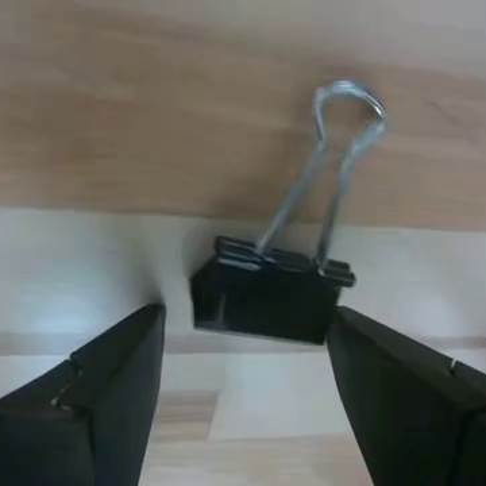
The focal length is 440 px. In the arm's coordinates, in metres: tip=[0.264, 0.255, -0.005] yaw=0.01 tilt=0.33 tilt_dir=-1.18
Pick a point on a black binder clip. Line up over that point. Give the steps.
Black binder clip: at (265, 297)
Where the gripper would land: (248, 319)
Error right in the image ≈ 0.004 m
Error up in the image ≈ 0.009 m
Image right, in the arm's axes = (cos(yaw), sin(yaw)) = (cos(0.01), sin(0.01)) = (1.000, 0.010)
Image up, in the arm's axes = (-sin(yaw), cos(yaw)) = (-0.010, 1.000)
Move = error right × image right + error up × image up = 0.004 × (1.000, 0.010) + 0.009 × (-0.010, 1.000) = (0.004, 0.009) m
Goal = tip + move = (0.264, 0.255) + (0.004, 0.009) = (0.268, 0.264) m
Length of the move = √(0.004² + 0.009²) = 0.010 m
Lined up to begin with (within 0.02 m)? 0.010 < 0.02, so yes
